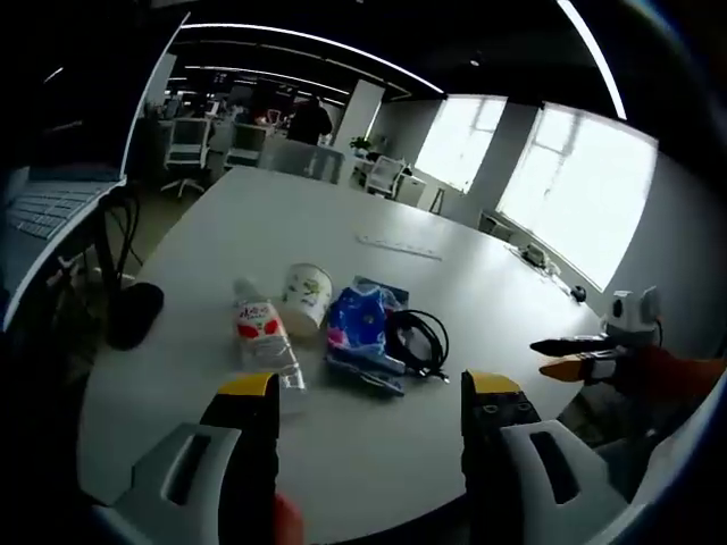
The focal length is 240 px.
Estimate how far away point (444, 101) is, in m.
3.878
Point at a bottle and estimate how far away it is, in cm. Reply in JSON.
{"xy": [266, 351], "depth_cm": 19.8}
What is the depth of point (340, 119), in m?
5.032
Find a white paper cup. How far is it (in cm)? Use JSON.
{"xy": [309, 286], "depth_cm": 28.6}
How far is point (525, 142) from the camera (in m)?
2.353
